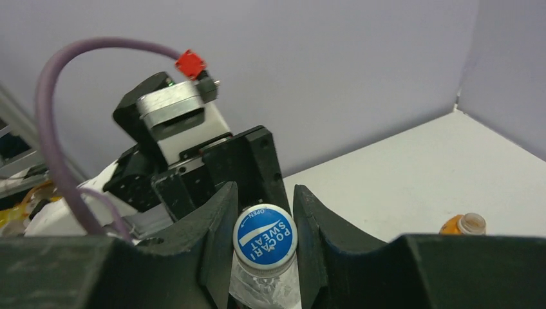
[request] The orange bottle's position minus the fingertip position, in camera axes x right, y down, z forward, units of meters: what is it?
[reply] (0.274, 0.081, 0.237)
